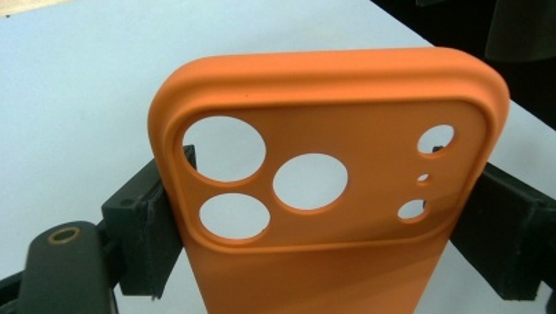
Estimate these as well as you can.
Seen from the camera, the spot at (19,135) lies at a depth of 0.215 metres.
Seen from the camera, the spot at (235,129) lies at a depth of 0.261 metres.
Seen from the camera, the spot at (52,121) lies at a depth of 0.226 metres.
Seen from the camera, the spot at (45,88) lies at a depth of 0.239 metres.
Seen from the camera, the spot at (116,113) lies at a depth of 0.242 metres.
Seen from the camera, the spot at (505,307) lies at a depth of 0.230 metres.
